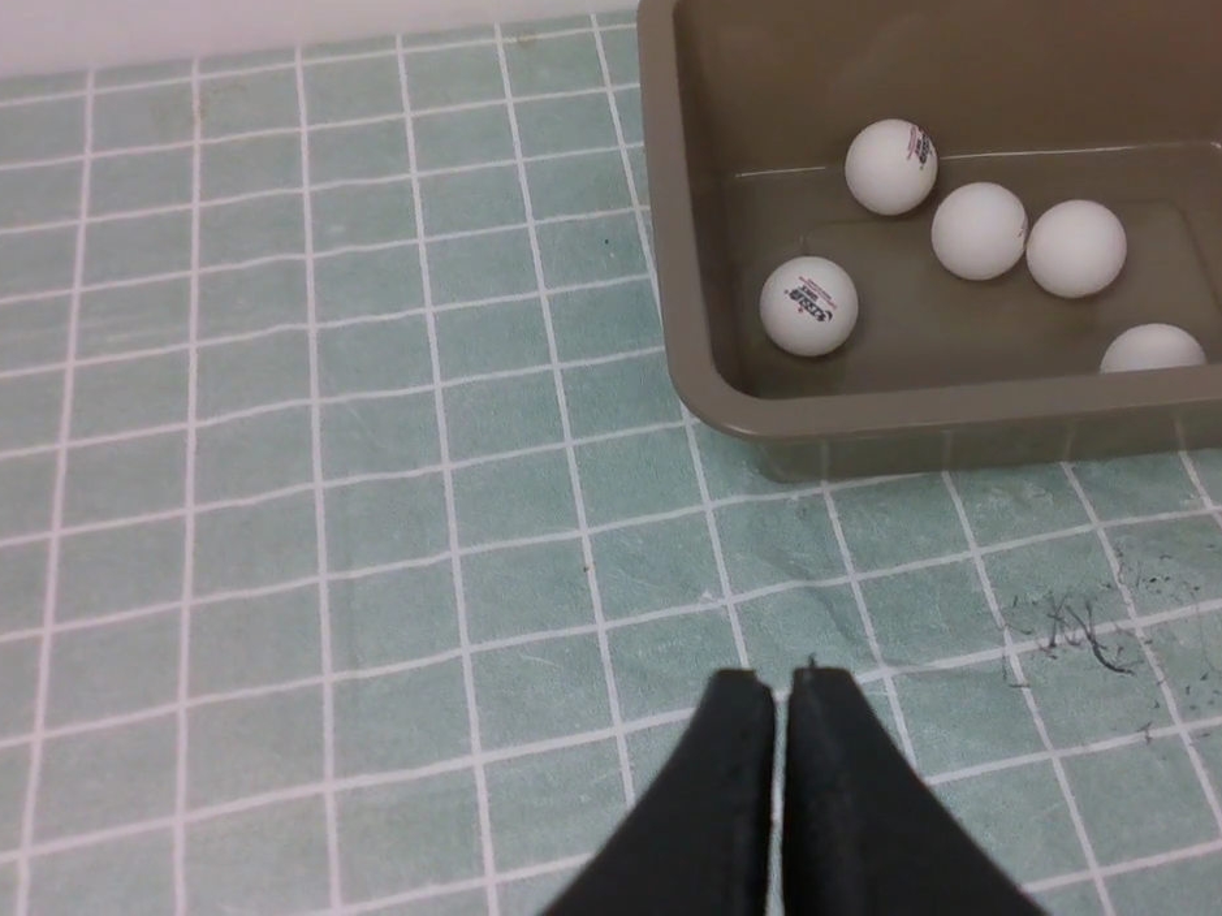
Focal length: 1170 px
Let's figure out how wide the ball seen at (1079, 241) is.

4.0 centimetres

